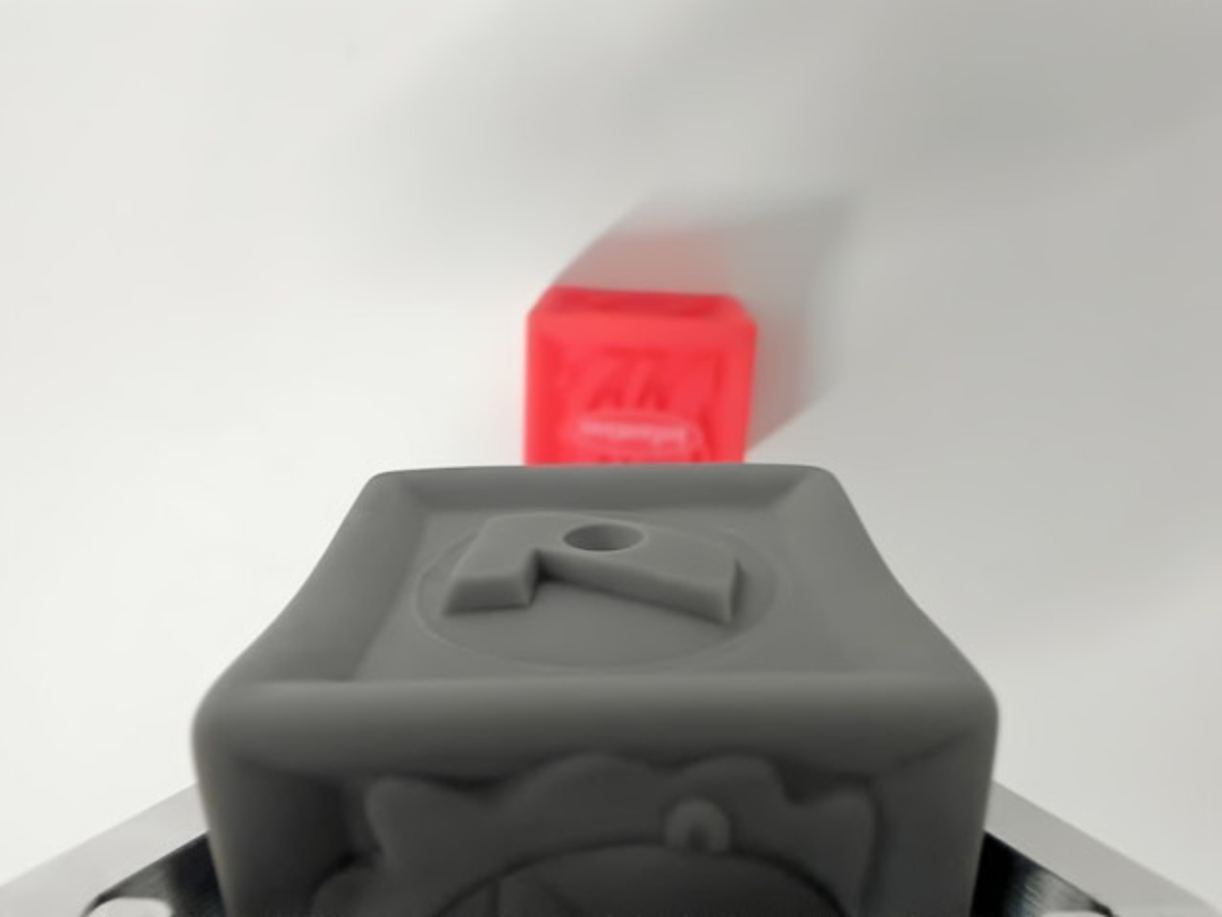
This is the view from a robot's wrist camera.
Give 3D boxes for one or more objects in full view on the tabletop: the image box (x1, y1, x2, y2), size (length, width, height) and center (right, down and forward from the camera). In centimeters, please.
- red toy block: [525, 287, 756, 464]; [5.3, 3.7, 5.1]; [0.7, -2.3, 25.5] cm

